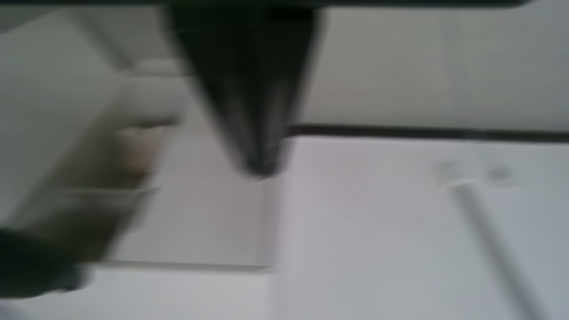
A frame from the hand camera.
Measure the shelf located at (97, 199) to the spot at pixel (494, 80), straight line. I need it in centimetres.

approx. 126.0 cm

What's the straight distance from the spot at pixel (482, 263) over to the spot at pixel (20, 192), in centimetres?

approx. 103.0 cm

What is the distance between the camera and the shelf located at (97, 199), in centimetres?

approx. 64.7 cm

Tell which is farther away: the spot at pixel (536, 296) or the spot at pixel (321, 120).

the spot at pixel (321, 120)

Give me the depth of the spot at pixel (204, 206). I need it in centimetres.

approx. 50.7 cm

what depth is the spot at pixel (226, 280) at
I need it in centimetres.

approx. 41.9 cm

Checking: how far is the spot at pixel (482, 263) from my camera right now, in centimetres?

approx. 72.7 cm

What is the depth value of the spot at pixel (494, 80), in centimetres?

approx. 101.2 cm

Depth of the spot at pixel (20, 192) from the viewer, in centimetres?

approx. 54.4 cm

